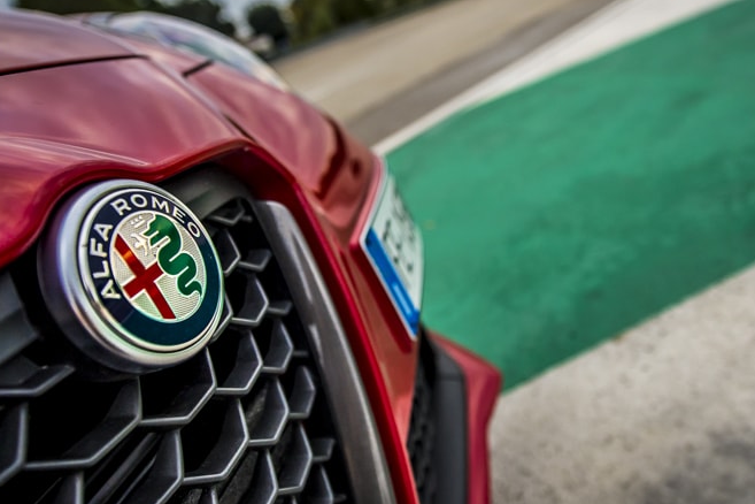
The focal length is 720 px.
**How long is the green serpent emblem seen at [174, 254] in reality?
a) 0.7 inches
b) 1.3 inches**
b) 1.3 inches

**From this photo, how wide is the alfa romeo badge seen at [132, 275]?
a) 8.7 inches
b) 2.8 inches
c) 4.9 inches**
b) 2.8 inches

